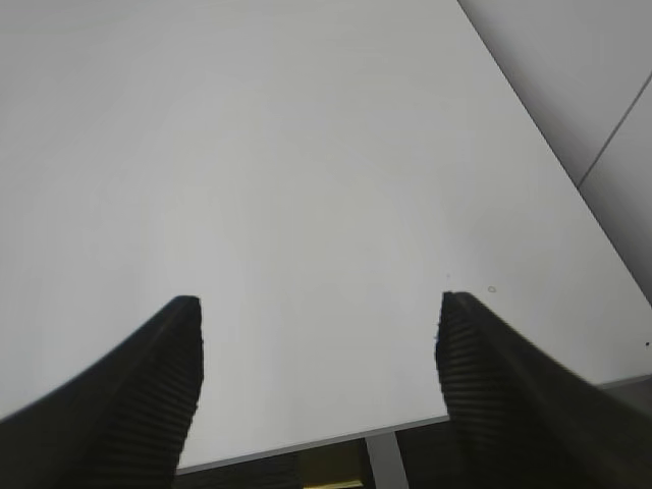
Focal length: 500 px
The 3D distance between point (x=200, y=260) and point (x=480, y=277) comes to 22.3cm.
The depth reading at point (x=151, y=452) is 8.7cm.
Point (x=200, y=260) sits 39.2cm from the camera.
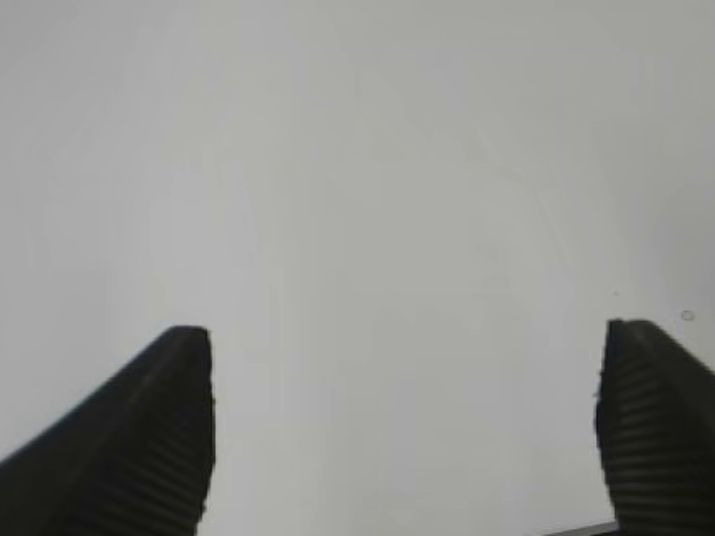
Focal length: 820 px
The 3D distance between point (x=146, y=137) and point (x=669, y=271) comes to 27.9cm.
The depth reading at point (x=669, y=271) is 40.1cm.
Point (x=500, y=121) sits 45.3cm from the camera.
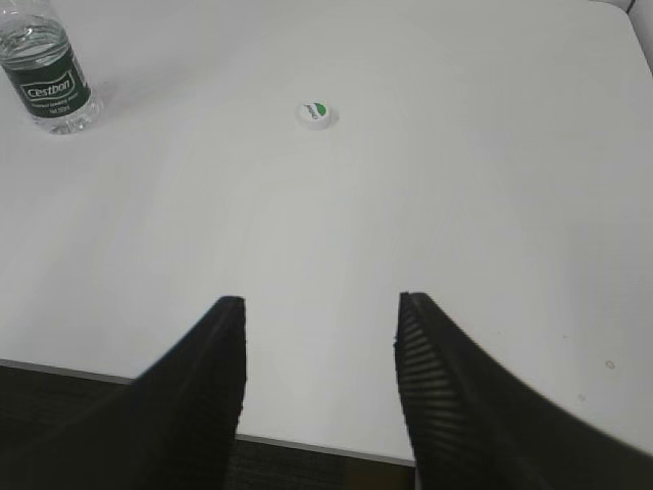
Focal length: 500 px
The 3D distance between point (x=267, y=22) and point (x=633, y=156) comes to 42.3cm.
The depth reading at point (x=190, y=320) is 36.8cm.
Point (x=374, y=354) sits 36.0cm from the camera.
